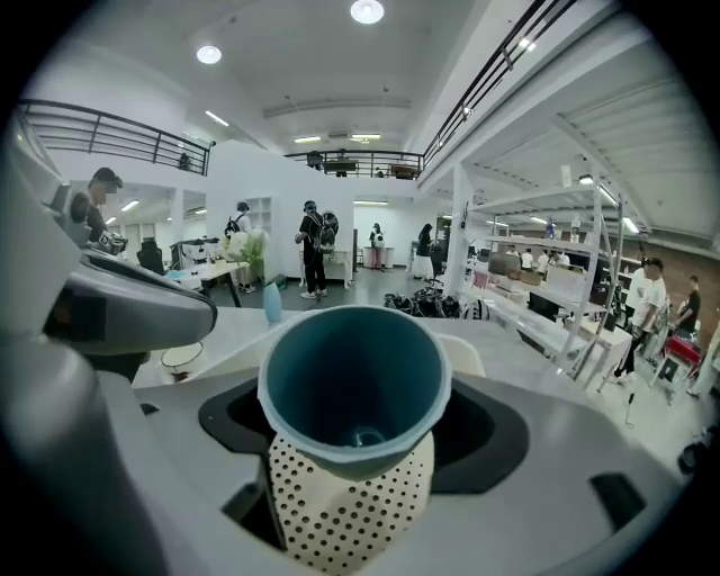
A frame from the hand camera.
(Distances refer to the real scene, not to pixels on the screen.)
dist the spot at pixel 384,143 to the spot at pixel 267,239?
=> Roughly 5.83 m.
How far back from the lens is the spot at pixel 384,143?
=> Looks like 4.32 m.
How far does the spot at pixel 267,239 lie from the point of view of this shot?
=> Depth: 0.47 m.
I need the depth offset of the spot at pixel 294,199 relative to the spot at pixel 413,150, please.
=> Estimated -0.90 m.
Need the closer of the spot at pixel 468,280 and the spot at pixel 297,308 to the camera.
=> The spot at pixel 297,308 is closest.
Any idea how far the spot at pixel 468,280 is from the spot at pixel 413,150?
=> Looks like 4.10 m.
